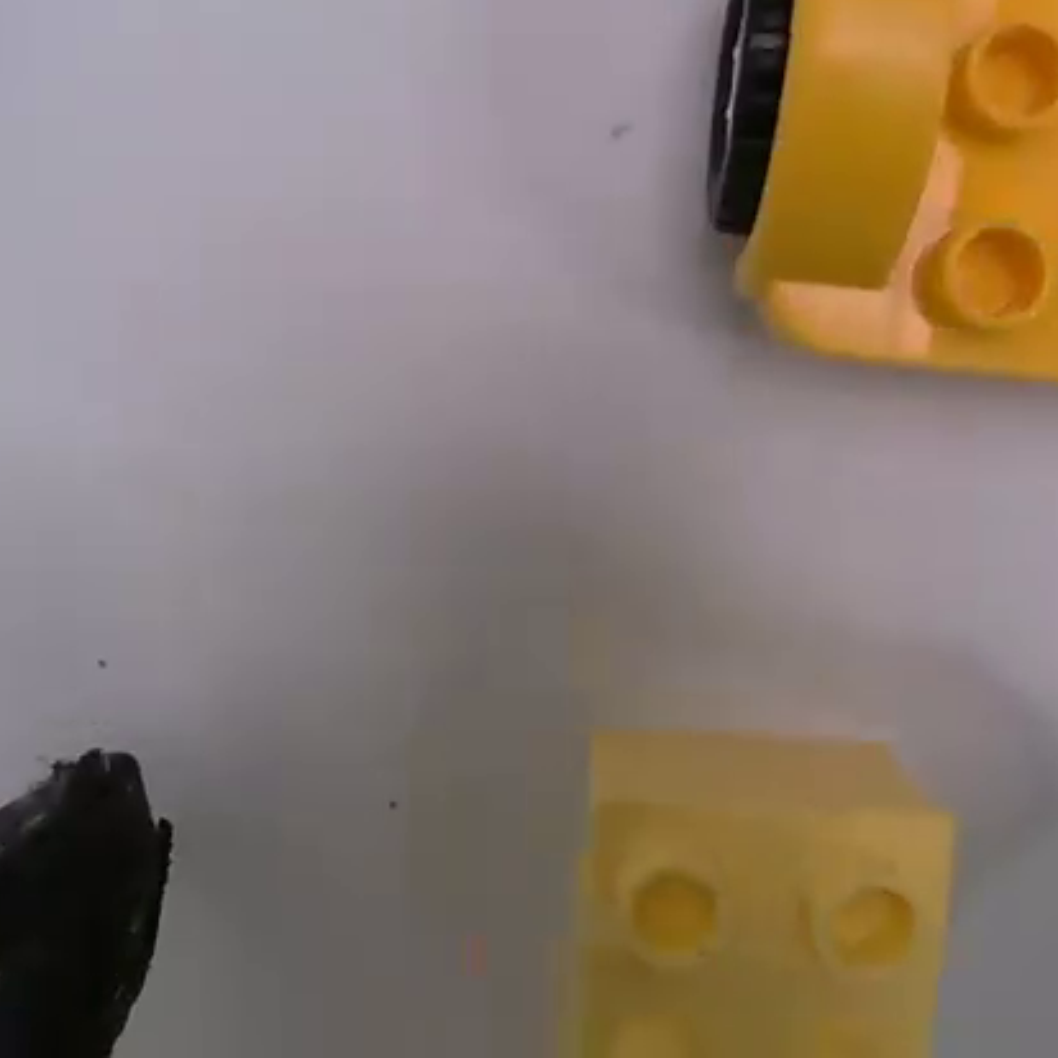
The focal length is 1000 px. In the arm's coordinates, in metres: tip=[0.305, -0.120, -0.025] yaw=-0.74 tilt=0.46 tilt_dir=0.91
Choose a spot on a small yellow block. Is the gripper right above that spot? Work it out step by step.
Small yellow block: pixel (762, 867)
Where the gripper would land: (636, 815)
Error right in the picture ≈ 0.011 m
Error up in the picture ≈ -0.001 m
Picture right, in the arm's axes = (cos(yaw), sin(yaw)) = (cos(-0.74), sin(-0.74)) = (0.738, -0.674)
Picture up, in the arm's axes = (-sin(yaw), cos(yaw)) = (0.674, 0.738)
Move = error right * picture right + error up * picture up = 0.011 * (0.738, -0.674) + (-0.001) * (0.674, 0.738) = (0.007, -0.008) m
Target = tip + move = (0.305, -0.120) + (0.007, -0.008) = (0.312, -0.128) m
Distance to move = sqrt(0.007^2 + (-0.008)^2) = 0.011 m
Lined up (within 0.02 m)? 0.011 < 0.02, so yes
